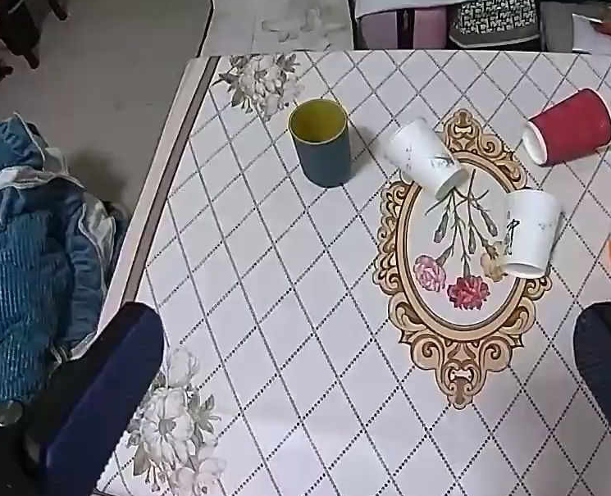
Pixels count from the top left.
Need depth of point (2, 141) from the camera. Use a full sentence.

Along the camera's viewing axis, point (2, 141) is 106.1 cm out.

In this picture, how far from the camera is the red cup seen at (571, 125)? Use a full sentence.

From where the picture was taken, the red cup seen at (571, 125) is about 56.4 cm away.

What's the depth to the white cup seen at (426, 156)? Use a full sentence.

The estimated depth of the white cup seen at (426, 156) from the camera is 58.7 cm.

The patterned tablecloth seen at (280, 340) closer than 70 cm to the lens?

Yes.

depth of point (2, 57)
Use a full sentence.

From the lens, point (2, 57) is about 206.4 cm away.

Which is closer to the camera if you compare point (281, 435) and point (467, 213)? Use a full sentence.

Checking point (281, 435) against point (467, 213), the one with less depth is point (281, 435).

